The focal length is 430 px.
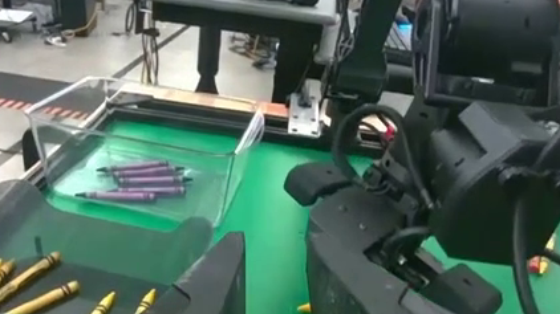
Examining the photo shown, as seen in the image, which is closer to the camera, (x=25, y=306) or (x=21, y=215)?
(x=25, y=306)

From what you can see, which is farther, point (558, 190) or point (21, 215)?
point (21, 215)

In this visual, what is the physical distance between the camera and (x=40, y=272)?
0.358 m

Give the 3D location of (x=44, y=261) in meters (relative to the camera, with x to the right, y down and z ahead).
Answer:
(-0.213, 0.095, 0.366)

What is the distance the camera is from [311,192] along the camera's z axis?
0.371m

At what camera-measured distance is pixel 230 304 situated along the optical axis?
6.9 centimetres

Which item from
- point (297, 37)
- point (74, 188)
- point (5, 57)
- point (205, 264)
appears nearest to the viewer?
point (205, 264)

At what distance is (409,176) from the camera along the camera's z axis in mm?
299

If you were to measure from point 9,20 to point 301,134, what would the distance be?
3.923 m

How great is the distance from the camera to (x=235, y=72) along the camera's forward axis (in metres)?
3.542

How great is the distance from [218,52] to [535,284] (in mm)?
2555

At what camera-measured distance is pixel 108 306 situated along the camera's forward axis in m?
0.339

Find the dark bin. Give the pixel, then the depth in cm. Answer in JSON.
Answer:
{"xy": [37, 292], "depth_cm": 34.4}

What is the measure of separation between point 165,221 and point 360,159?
331 millimetres

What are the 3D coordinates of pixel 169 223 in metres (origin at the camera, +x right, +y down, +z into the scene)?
(-0.123, 0.073, 0.463)

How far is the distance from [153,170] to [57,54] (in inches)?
138.36

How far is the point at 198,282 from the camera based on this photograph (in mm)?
74

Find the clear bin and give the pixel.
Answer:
(142, 179)

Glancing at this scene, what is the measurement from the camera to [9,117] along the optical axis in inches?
94.66
